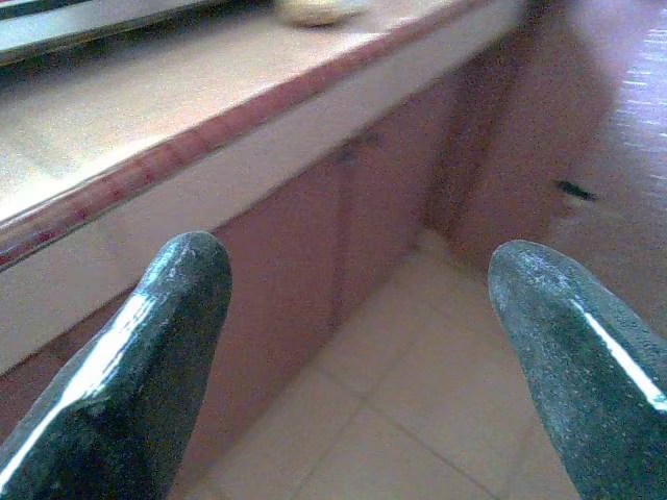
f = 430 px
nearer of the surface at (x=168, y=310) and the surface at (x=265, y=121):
The surface at (x=168, y=310)
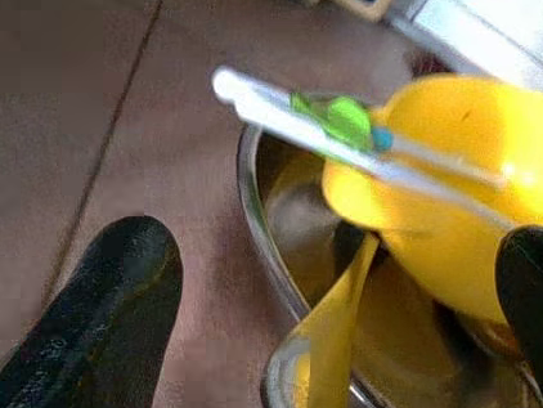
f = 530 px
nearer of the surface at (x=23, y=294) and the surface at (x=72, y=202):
The surface at (x=23, y=294)
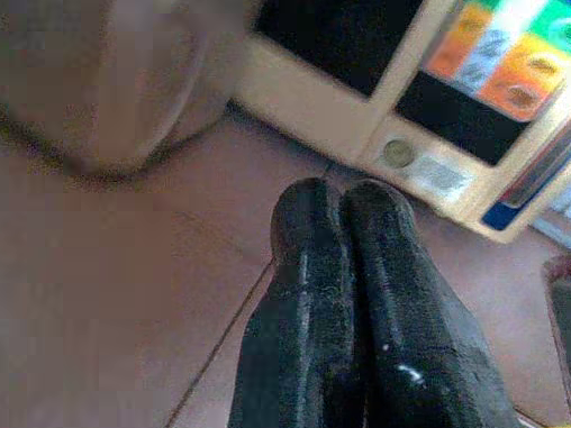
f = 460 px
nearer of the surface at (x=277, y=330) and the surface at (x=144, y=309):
The surface at (x=277, y=330)
